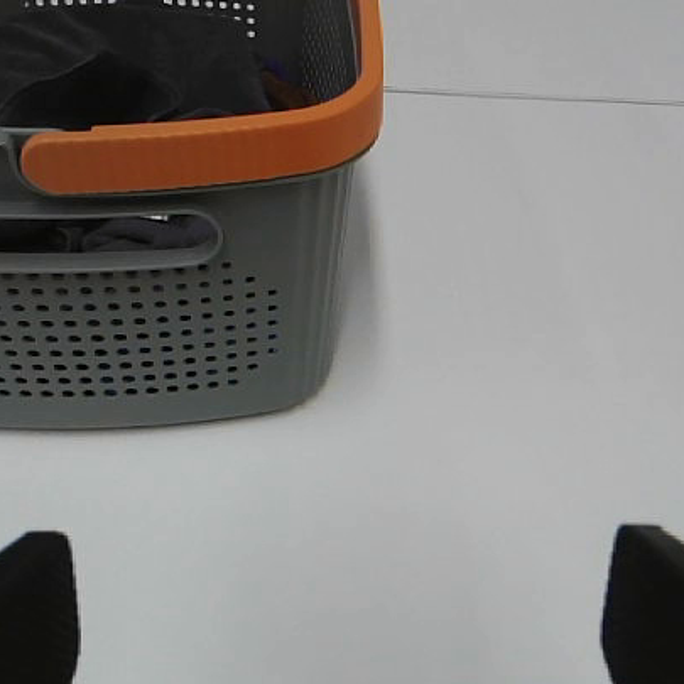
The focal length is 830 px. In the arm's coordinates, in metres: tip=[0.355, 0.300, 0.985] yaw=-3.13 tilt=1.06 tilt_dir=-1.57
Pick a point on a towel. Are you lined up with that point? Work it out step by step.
Towel: pixel (107, 76)
Where the gripper would land if lowered straight down: below the image
Offset right in the image ~ -0.131 m
Offset up in the image ~ 0.398 m
Image right, in the arm's axes = (cos(yaw), sin(yaw)) = (cos(-3.13), sin(-3.13)) = (-1.000, -0.012)
Image up, in the arm's axes = (-sin(yaw), cos(yaw)) = (0.012, -1.000)
Move = offset right * image right + offset up * image up = -0.131 * (-1.000, -0.012) + 0.398 * (0.012, -1.000) = (0.136, -0.396) m
Target = tip + move = (0.355, 0.300) + (0.136, -0.396) = (0.491, -0.096) m
Distance to move = sqrt(0.136**2 + (-0.396)**2) = 0.419 m
Lined up (within 0.02 m)? 0.419 >= 0.02, so no
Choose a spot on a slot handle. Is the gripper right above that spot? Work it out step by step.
Slot handle: pixel (65, 233)
Where the gripper would land if lowered straight down: below the image
Offset right in the image ~ -0.126 m
Offset up in the image ~ 0.256 m
Image right, in the arm's axes = (cos(yaw), sin(yaw)) = (cos(-3.13), sin(-3.13)) = (-1.000, -0.012)
Image up, in the arm's axes = (-sin(yaw), cos(yaw)) = (0.012, -1.000)
Move = offset right * image right + offset up * image up = -0.126 * (-1.000, -0.012) + 0.256 * (0.012, -1.000) = (0.129, -0.254) m
Target = tip + move = (0.355, 0.300) + (0.129, -0.254) = (0.484, 0.046) m
Distance to move = sqrt(0.129**2 + (-0.254)**2) = 0.285 m
Lined up (within 0.02 m)? 0.285 >= 0.02, so no
